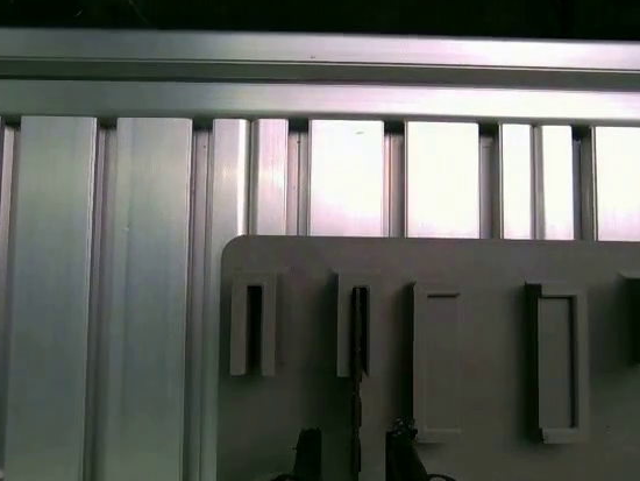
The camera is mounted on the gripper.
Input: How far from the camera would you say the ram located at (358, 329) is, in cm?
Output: 15.8 cm
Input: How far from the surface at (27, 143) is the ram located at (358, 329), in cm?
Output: 15.4 cm
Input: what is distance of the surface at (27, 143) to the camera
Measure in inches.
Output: 7.4 in
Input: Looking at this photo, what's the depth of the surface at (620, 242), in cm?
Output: 18.2 cm
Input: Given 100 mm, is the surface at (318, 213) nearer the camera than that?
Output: no
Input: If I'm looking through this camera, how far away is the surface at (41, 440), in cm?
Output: 17.8 cm
